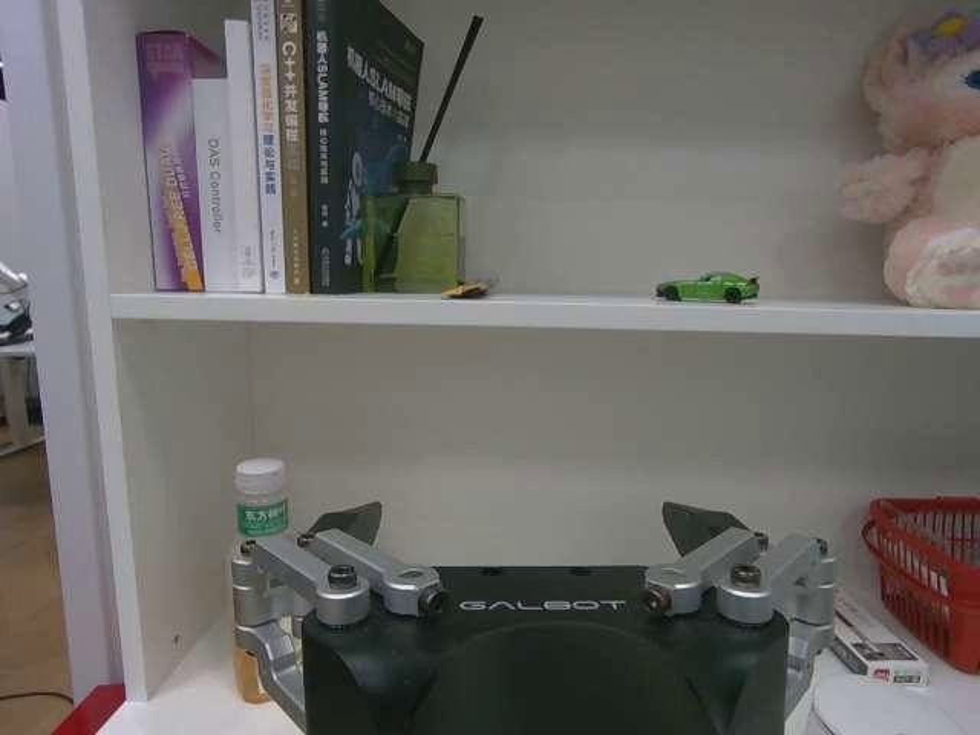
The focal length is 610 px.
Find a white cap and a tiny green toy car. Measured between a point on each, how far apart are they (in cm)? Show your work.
White cap: pixel (261, 475), depth ≈ 49.5 cm
Tiny green toy car: pixel (715, 287), depth ≈ 49.3 cm
Offset in the image plane ≈ 40.3 cm
Depth offset = 49.5 - 49.3 = 0.2 cm
Total distance = √(offset in the image plane² + depth offset²) = √(40.3² + 0.2²) = 40.3 cm
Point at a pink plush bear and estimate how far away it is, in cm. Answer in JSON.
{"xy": [921, 190], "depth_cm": 55.2}
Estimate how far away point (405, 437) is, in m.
0.715
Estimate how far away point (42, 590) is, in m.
2.081
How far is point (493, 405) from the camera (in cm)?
70.5
